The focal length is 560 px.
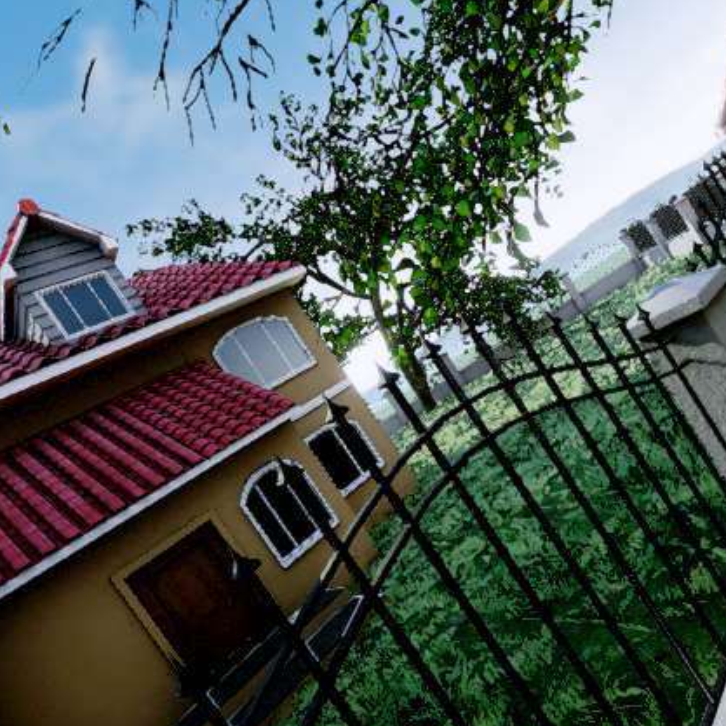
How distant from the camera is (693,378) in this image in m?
2.73

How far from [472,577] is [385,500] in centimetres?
661

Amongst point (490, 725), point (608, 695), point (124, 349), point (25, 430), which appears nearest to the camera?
point (608, 695)

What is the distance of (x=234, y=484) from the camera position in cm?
955

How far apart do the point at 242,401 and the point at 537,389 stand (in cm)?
966

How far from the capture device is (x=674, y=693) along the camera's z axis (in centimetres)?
358

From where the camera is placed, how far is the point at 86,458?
951 centimetres

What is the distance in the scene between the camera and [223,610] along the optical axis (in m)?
8.75

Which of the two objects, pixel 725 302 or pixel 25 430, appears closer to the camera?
pixel 725 302

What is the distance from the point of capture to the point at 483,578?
691 centimetres

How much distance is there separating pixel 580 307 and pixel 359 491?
20953mm

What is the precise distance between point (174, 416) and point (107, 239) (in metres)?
4.25

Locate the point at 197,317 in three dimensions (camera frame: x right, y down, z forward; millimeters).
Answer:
(-3445, -890, 12182)

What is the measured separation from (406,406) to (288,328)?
12396 millimetres

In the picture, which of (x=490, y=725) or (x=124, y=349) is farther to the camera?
(x=124, y=349)

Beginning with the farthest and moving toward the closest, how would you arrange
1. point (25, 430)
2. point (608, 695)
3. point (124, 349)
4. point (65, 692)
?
point (124, 349), point (25, 430), point (65, 692), point (608, 695)

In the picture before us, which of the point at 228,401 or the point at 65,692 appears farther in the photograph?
the point at 228,401

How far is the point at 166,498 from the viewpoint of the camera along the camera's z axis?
352 inches

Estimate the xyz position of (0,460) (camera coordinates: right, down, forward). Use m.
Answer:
(-6.07, 1.70, 9.77)

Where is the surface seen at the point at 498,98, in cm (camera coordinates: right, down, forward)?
(88, -168, 369)

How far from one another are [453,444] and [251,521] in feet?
26.8

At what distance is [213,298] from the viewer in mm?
13036

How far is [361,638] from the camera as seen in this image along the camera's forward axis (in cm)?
751
